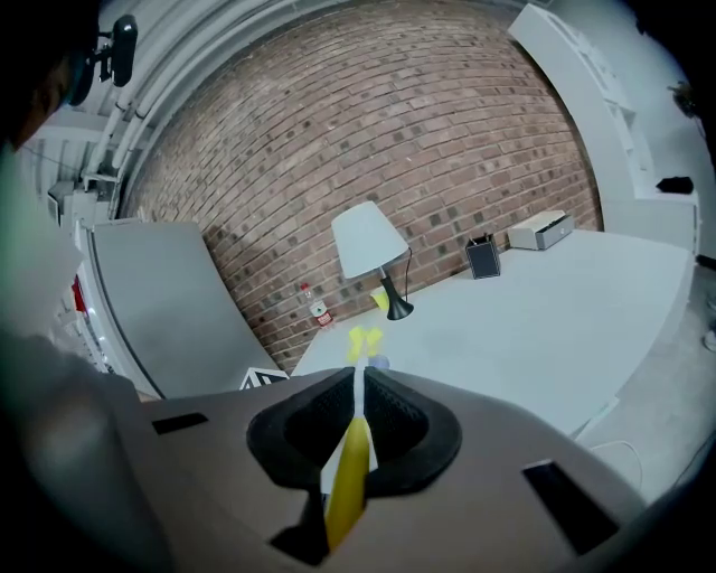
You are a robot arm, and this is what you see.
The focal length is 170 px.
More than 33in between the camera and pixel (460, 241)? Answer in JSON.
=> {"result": false}
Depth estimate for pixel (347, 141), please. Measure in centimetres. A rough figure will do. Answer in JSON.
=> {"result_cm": 53}
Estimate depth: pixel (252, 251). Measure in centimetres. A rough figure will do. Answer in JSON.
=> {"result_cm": 68}
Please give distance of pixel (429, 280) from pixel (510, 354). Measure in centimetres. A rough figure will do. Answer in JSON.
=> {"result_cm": 45}
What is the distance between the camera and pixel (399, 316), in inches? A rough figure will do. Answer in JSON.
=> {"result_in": 21}
